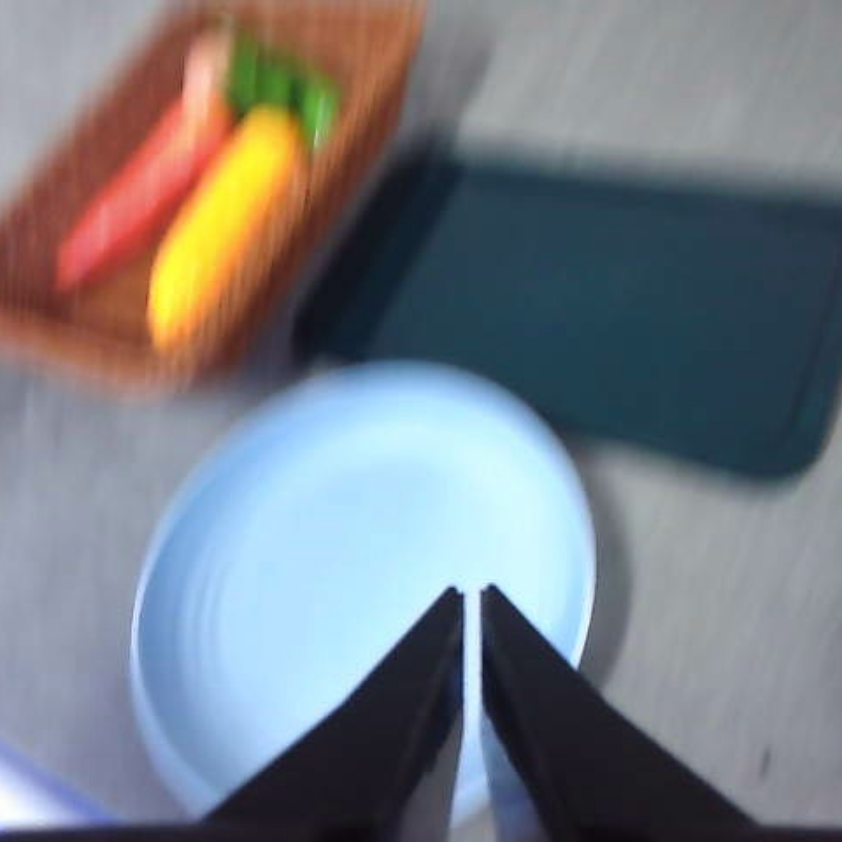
- After a vertical cut through the gripper's center, which piece, left or right, should I keep to hold on to the corn?
- Left.
- Which way should a virtual pan shift the view, left or right, so that the corn drifts toward the edge?
- Right.
